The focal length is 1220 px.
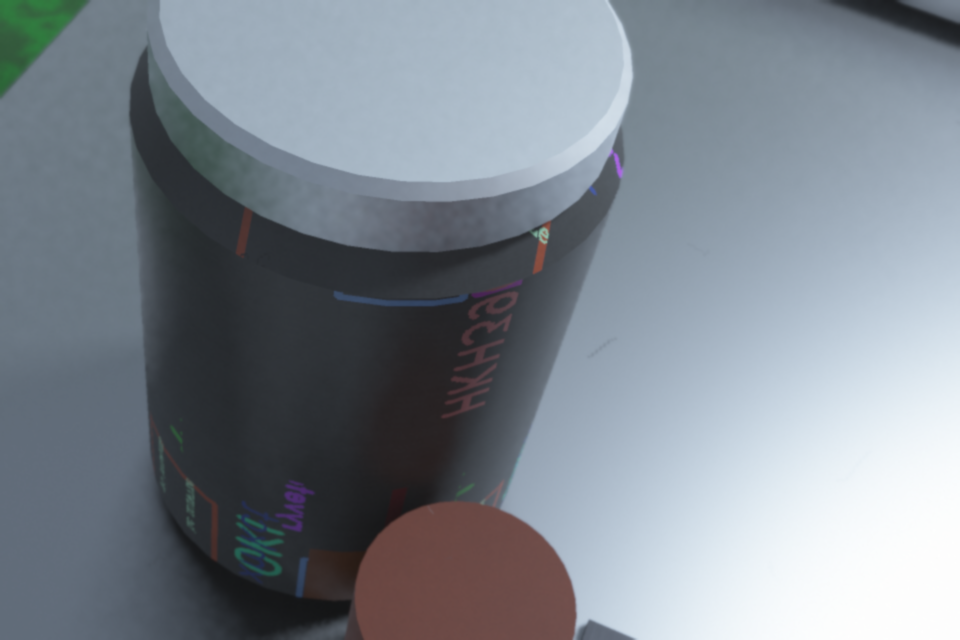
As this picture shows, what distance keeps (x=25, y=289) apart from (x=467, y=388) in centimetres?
15.2

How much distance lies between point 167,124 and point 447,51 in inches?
1.80

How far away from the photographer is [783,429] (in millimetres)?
327

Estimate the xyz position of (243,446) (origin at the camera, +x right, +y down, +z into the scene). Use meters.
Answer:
(-0.044, 0.024, 0.228)

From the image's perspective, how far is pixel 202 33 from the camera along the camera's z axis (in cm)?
18.9

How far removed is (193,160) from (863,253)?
9.77 inches

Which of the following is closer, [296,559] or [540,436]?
[296,559]

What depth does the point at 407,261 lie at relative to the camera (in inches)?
7.41

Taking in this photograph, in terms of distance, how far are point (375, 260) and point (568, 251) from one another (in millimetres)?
33

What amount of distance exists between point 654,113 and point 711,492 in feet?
0.47

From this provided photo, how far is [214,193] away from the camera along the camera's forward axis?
0.19 metres

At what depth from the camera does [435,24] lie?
0.657 feet

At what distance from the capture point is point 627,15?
0.43 metres

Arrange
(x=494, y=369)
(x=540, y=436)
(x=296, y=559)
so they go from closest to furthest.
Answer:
(x=494, y=369)
(x=296, y=559)
(x=540, y=436)

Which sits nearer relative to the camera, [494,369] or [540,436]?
[494,369]

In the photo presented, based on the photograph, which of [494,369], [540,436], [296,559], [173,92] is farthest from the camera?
[540,436]

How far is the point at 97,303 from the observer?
31.4 cm

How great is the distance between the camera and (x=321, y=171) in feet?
0.58

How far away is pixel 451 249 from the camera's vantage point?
0.19 meters

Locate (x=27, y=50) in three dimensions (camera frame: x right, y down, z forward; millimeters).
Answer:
(-565, -336, 1526)

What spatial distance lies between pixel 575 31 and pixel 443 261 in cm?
4.8

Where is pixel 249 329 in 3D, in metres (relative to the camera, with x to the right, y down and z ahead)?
(-0.038, 0.002, 0.201)
